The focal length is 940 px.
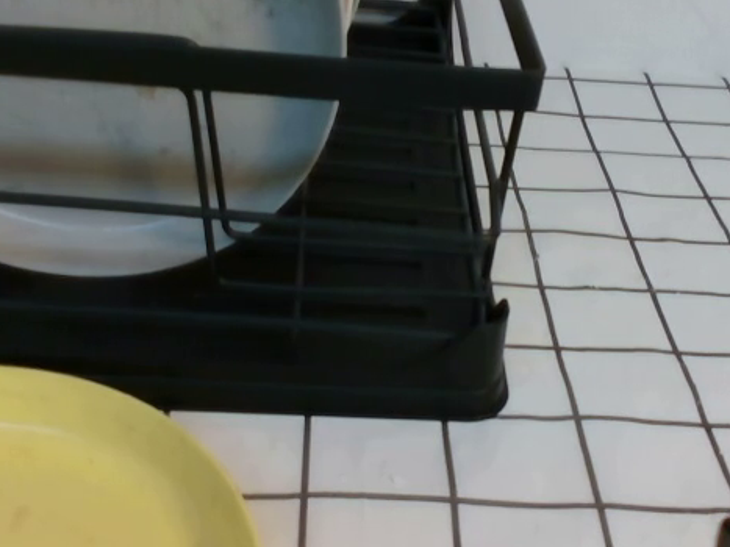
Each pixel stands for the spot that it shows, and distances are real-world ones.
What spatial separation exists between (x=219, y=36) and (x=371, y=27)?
192 mm

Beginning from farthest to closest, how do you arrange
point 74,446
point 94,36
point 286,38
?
point 286,38
point 74,446
point 94,36

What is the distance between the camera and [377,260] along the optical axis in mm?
370

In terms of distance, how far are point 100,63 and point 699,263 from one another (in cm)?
27.3

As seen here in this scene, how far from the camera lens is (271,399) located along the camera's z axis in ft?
1.070

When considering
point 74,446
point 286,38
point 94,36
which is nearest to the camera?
point 94,36

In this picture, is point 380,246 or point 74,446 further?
point 380,246

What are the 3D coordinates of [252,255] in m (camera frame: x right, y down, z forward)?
(-0.043, -0.007, 0.364)

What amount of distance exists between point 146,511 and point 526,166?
264mm

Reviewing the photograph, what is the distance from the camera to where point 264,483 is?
0.304 m

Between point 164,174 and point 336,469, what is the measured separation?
0.135 metres

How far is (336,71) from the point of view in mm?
260

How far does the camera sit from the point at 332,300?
34.9 centimetres

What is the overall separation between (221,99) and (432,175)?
10.7cm

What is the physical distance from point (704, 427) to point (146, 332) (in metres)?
0.201

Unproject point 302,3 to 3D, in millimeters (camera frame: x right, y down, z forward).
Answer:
(-21, -93, 334)

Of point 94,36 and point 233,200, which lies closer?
point 94,36

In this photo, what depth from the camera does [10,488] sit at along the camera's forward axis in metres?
0.291

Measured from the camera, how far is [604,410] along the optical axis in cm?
34.1

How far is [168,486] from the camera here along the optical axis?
0.291m

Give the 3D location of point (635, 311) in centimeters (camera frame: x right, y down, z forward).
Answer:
(11.1, 1.6, 38.6)

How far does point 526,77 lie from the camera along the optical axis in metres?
0.269

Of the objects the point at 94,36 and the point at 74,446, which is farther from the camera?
the point at 74,446
